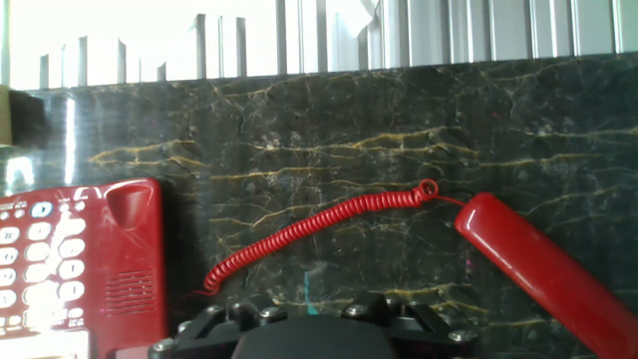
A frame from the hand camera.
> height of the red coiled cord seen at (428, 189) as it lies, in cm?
2.5 cm
